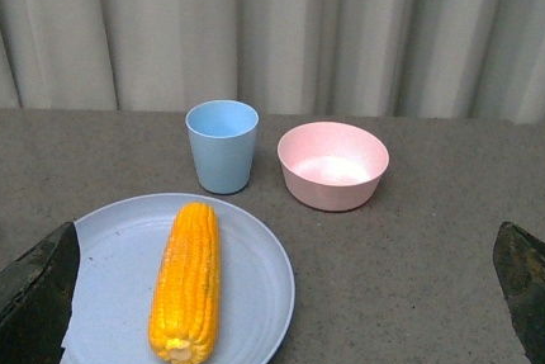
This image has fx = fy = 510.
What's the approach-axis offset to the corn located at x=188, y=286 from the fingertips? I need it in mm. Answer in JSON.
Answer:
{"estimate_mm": 193}
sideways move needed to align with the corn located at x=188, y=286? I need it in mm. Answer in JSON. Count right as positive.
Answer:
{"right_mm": -44}
